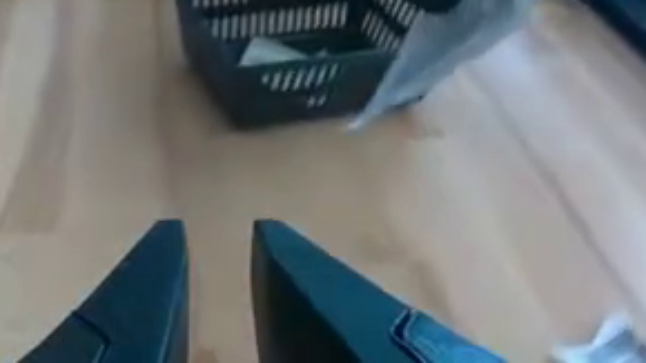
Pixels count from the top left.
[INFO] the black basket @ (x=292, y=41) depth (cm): 49.6
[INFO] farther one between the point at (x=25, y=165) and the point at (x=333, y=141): point at (x=333, y=141)
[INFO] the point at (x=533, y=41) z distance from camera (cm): 56.6
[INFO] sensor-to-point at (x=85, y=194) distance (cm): 35.1
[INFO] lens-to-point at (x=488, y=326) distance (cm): 34.7
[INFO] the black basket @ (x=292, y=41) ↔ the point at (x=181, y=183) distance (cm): 16.4
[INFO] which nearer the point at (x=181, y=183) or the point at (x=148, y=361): point at (x=148, y=361)
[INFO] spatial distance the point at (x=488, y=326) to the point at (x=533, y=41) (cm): 28.6
